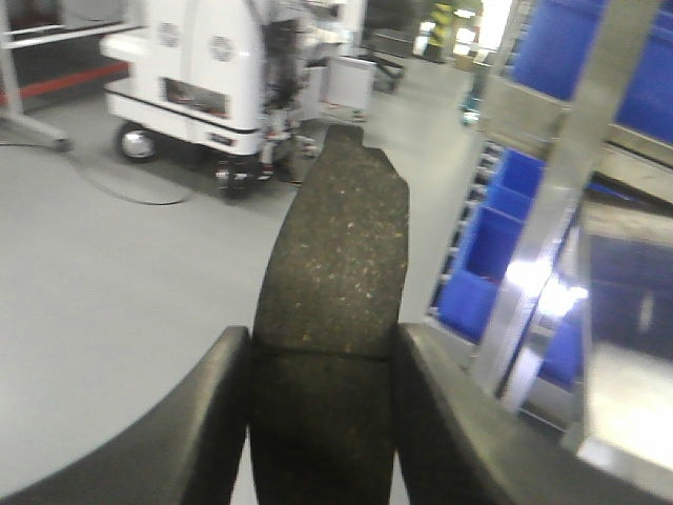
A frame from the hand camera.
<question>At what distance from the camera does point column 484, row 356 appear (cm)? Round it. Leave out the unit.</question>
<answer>96</answer>
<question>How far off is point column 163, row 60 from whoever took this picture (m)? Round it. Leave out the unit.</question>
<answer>1.98</answer>
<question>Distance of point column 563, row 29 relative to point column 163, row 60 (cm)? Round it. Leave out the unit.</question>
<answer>154</answer>
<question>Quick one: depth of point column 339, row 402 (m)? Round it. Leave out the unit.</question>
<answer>0.11</answer>
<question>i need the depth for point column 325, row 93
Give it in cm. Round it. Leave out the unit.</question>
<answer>318</answer>
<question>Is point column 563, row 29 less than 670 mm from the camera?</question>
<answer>no</answer>
